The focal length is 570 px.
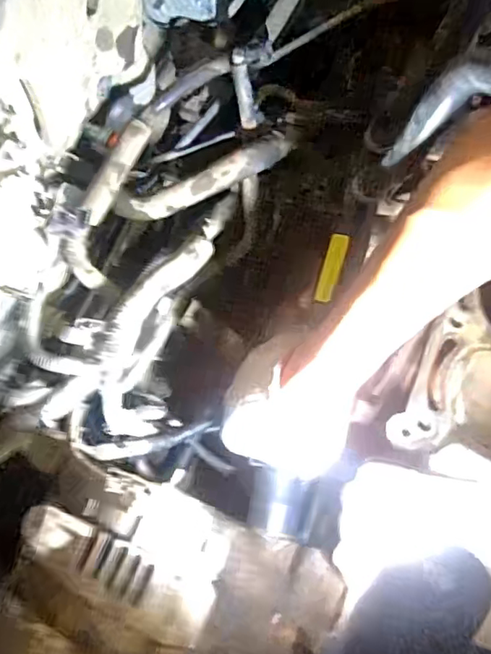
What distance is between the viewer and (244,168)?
518 millimetres

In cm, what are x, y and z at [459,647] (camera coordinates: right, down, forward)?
(14.0, 20.9, 44.3)

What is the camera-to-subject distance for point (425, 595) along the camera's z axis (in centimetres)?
43.7

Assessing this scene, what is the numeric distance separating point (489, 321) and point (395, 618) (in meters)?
0.241

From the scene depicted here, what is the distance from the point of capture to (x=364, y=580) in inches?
17.33

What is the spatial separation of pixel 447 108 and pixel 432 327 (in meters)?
0.214

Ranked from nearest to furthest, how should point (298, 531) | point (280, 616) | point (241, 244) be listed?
point (280, 616)
point (298, 531)
point (241, 244)

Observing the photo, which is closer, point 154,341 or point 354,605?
point 354,605

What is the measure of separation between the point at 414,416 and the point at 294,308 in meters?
0.206

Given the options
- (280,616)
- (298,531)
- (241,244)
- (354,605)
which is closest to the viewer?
(354,605)

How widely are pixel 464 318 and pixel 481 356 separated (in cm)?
3.4

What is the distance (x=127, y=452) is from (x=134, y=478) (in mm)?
151

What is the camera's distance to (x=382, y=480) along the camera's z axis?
452mm

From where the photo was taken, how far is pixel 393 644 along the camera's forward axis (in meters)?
0.438

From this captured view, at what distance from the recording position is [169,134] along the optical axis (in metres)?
0.761

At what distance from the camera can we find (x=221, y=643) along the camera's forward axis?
467mm

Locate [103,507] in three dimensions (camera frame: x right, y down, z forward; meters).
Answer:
(-0.093, 0.112, 0.377)

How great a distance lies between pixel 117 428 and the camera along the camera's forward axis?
0.540 m

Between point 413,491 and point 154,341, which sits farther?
point 154,341

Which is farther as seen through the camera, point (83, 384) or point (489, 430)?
point (489, 430)

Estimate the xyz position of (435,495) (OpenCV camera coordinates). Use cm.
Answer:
(13.1, 11.4, 44.5)

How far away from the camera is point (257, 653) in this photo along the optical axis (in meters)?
0.462

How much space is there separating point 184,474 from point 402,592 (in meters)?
0.380
